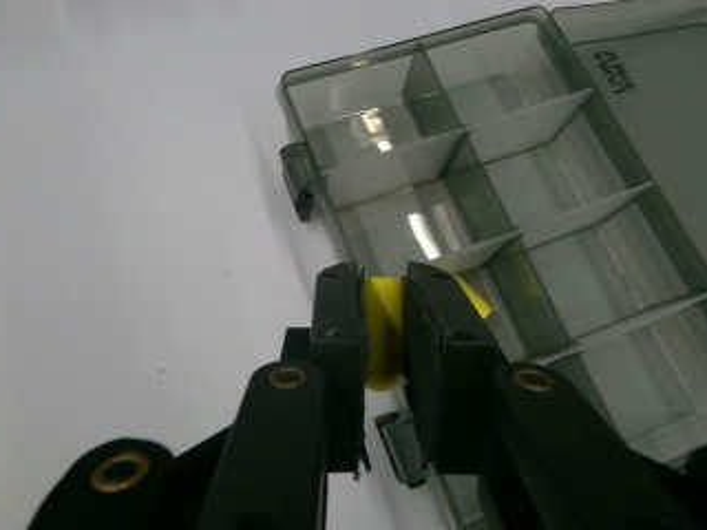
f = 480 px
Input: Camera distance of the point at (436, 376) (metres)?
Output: 0.074 metres
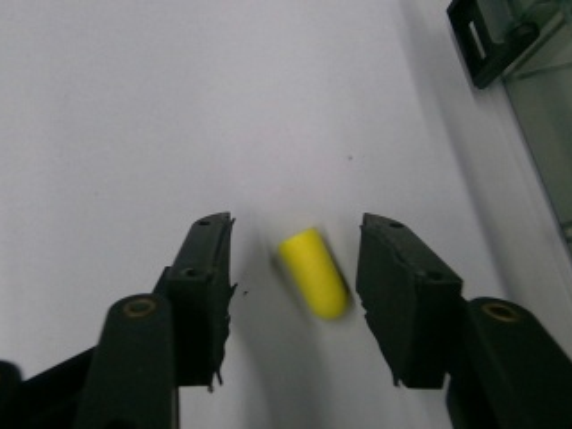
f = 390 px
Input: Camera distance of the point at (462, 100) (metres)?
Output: 0.123 metres
